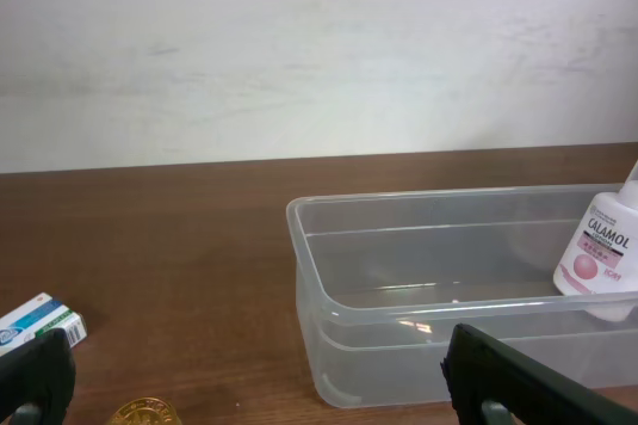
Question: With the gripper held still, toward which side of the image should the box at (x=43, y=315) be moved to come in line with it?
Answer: right

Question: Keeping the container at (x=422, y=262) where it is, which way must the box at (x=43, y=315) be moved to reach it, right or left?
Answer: right

